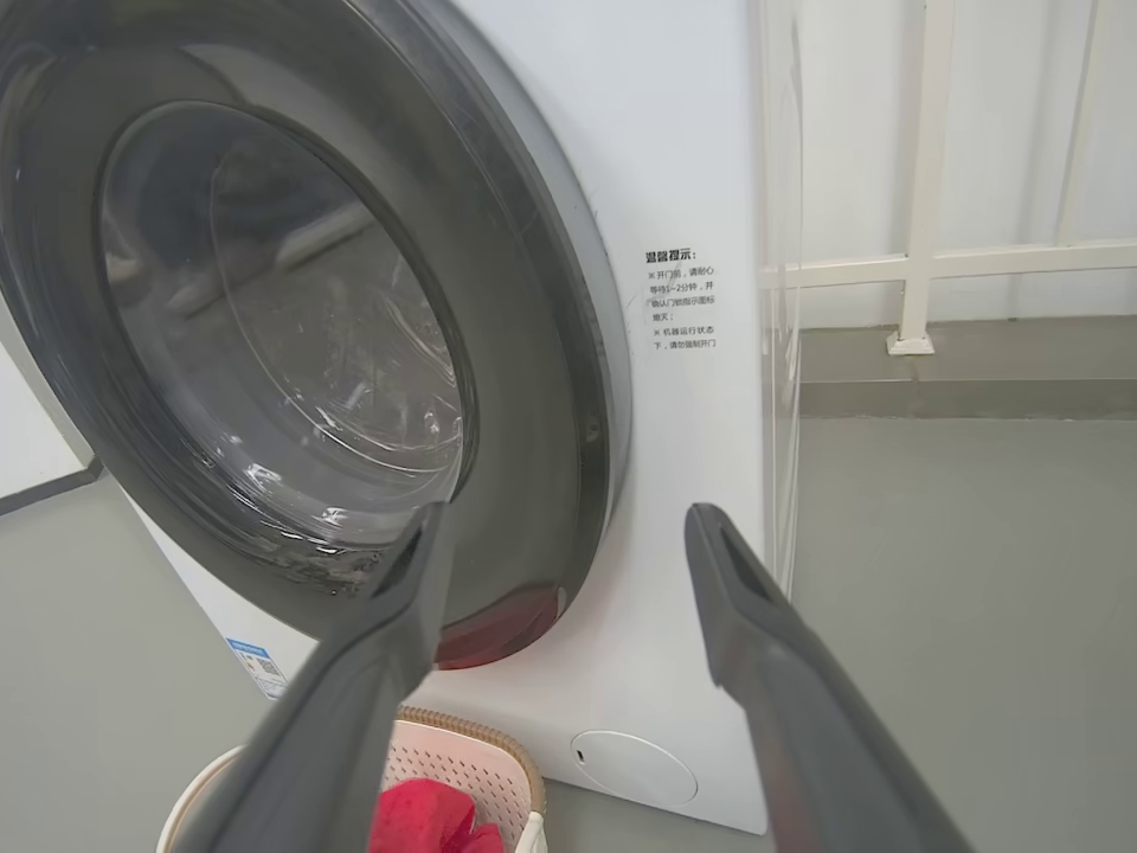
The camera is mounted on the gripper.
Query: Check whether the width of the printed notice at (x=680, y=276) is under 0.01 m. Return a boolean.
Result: False
